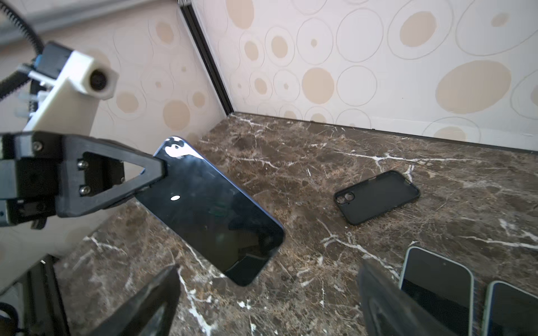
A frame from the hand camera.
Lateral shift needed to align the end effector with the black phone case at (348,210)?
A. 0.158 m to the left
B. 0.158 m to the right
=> B
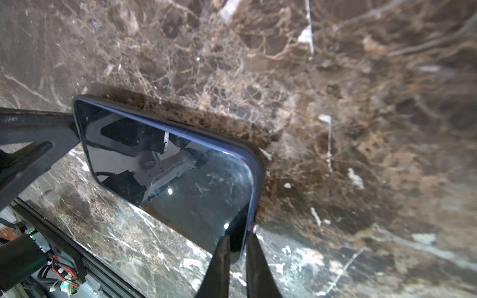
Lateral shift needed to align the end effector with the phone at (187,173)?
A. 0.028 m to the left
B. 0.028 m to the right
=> A
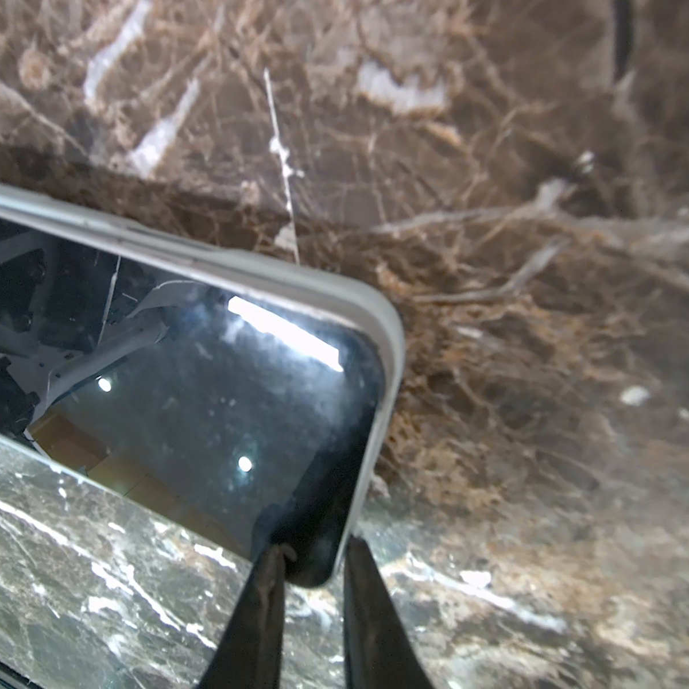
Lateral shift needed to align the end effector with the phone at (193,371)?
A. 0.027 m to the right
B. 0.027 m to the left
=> B
